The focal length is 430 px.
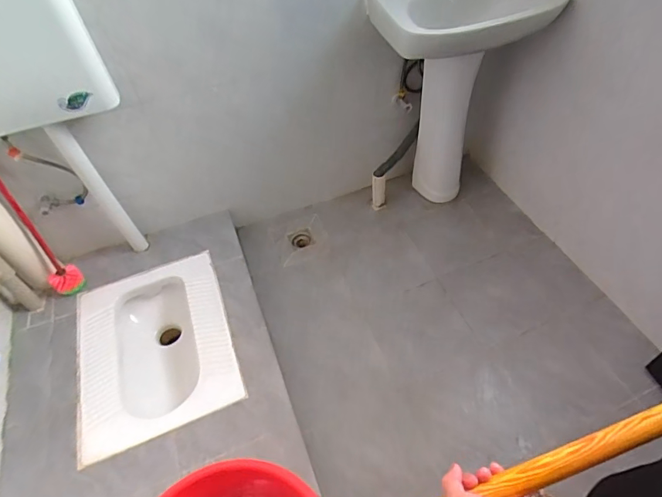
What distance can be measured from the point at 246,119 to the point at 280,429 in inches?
40.11

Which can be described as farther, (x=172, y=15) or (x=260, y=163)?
(x=260, y=163)

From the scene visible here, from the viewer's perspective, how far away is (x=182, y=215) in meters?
1.63

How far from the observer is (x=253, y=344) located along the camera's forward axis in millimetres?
1323

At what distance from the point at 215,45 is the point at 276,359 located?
941 millimetres

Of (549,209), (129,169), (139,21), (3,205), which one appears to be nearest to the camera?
(139,21)

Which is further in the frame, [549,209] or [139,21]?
[549,209]

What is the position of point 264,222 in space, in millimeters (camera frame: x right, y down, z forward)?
(-273, -112, 1811)

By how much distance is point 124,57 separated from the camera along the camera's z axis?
1.19 meters

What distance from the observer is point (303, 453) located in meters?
1.13

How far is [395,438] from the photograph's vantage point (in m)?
1.21

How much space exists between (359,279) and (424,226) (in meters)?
0.39

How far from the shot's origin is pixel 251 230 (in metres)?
1.78

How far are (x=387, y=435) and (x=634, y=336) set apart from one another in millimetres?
846

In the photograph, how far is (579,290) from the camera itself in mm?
1486

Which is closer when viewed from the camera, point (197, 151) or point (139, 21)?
point (139, 21)

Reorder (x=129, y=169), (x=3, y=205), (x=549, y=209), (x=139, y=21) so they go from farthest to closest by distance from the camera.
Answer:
(x=549, y=209) → (x=129, y=169) → (x=3, y=205) → (x=139, y=21)

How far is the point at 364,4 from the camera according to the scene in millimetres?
1304

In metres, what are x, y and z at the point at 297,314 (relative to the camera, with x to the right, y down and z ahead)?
(-0.110, 0.224, 1.470)

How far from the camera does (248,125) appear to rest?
1.54 m

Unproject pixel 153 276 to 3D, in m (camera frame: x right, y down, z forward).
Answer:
(-0.604, 0.093, 1.518)

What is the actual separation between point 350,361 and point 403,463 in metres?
0.32

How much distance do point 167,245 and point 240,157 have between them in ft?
1.39
